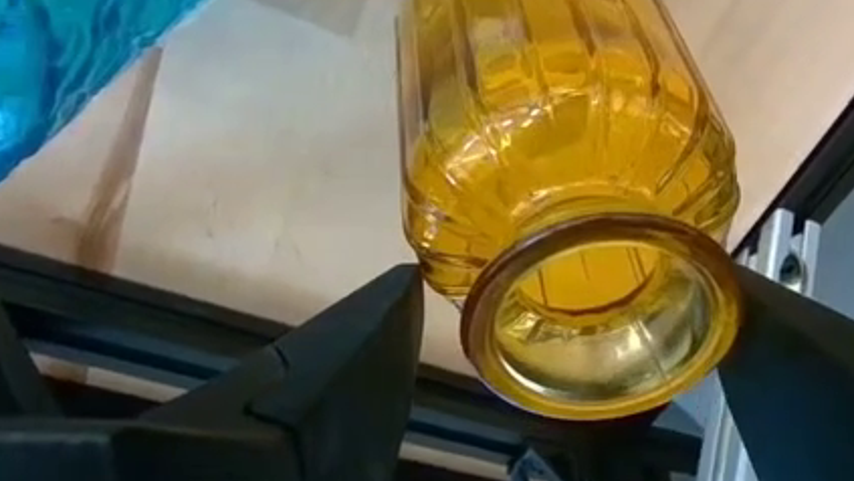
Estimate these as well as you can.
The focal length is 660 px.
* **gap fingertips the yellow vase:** 2.1 cm
